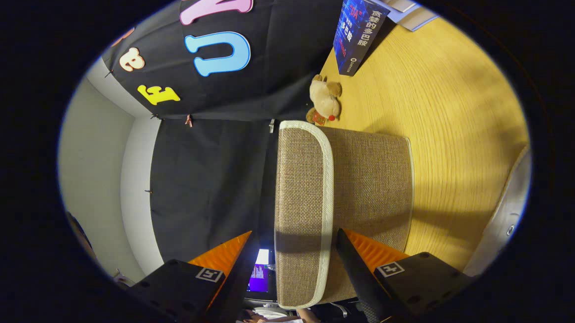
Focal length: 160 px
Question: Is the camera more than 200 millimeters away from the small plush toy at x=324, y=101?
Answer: yes

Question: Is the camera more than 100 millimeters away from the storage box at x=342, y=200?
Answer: yes

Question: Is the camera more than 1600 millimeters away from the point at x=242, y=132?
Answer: no

